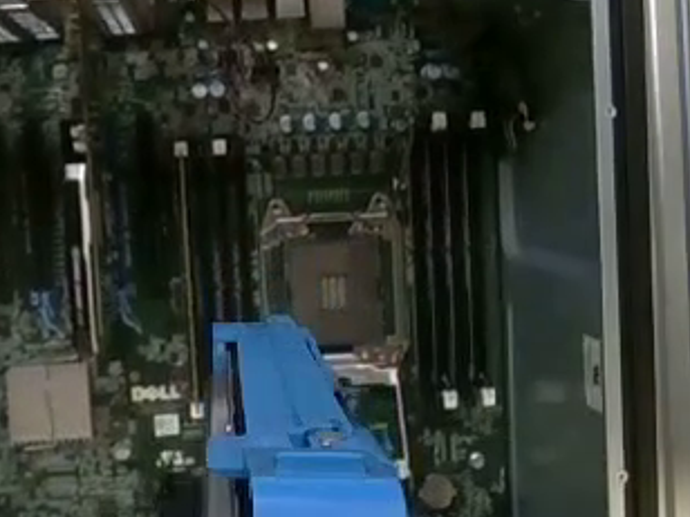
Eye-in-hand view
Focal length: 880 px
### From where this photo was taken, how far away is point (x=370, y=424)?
~49.4 cm

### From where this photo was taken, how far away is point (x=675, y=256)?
~53.8 cm

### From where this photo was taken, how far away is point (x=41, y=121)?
~45.1 cm

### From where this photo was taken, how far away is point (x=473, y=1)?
~42.9 cm

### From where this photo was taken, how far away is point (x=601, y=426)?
~37.7 cm

